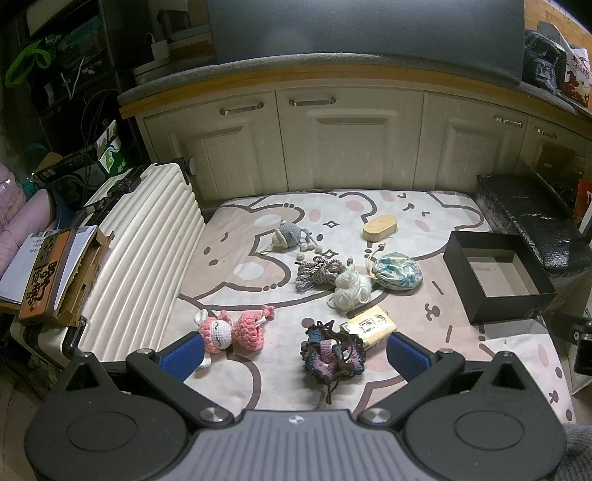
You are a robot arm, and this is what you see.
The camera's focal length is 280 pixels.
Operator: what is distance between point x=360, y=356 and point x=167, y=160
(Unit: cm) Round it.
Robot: 67 cm
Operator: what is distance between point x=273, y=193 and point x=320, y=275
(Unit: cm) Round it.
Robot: 35 cm
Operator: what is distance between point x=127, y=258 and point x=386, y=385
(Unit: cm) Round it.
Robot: 44 cm
